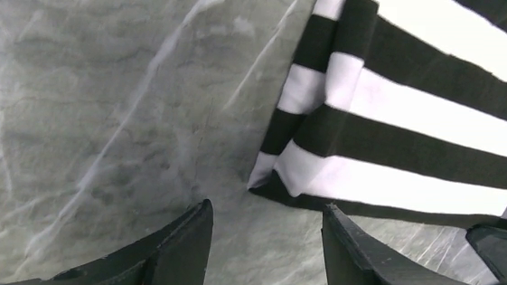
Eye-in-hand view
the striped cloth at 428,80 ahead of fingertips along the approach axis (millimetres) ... 56
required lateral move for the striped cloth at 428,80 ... right
